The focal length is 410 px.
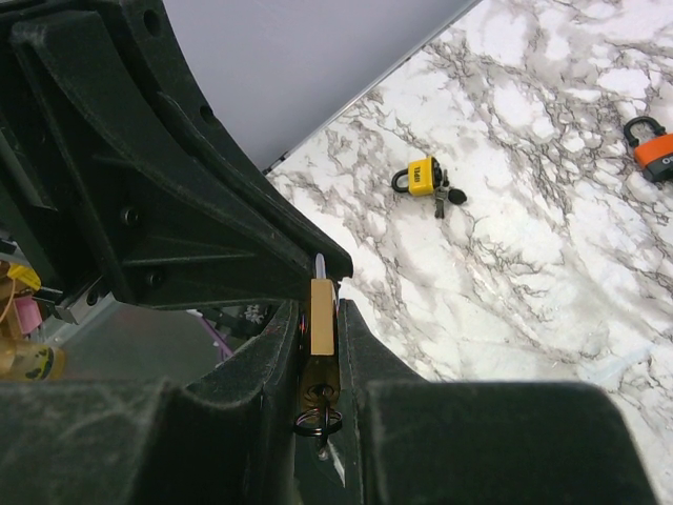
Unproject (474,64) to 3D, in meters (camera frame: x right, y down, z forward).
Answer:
(0.198, -0.278, 0.599)

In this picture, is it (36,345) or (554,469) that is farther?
(36,345)

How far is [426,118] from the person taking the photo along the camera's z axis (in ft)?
1.97

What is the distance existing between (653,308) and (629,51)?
1.074ft

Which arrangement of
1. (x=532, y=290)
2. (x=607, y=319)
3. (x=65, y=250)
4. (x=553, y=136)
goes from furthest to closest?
(x=553, y=136), (x=532, y=290), (x=607, y=319), (x=65, y=250)

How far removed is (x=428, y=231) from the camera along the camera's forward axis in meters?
0.54

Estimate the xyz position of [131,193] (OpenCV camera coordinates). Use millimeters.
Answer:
(-70, -21, 139)

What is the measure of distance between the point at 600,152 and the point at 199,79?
530 millimetres

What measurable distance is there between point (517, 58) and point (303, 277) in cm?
56.9

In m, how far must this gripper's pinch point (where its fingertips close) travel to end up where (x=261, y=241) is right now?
0.03

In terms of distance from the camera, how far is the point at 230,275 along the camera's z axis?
0.16 metres

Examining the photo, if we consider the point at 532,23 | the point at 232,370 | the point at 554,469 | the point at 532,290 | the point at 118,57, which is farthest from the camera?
the point at 532,23

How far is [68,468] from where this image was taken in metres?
0.03

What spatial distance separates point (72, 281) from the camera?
14.5cm

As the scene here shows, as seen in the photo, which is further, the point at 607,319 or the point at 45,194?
the point at 607,319

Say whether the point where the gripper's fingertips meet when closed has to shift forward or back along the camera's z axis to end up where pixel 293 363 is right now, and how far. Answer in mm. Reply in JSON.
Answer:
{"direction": "back", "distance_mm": 58}

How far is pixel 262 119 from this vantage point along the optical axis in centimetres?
67.5

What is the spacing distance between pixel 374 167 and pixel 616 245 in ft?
1.05

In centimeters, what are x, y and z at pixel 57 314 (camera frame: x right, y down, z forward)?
(-10.0, 2.1, 14.5)

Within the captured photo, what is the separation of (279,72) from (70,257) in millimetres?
561

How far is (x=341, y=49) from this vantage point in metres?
0.65

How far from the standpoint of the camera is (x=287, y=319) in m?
0.12

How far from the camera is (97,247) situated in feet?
0.46

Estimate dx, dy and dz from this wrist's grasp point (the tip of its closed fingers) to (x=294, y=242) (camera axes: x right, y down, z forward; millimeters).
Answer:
(-11, -24, 6)

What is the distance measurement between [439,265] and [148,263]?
41.3cm

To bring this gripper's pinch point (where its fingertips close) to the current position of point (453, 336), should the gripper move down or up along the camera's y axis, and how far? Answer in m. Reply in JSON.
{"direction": "down", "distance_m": 0.074}
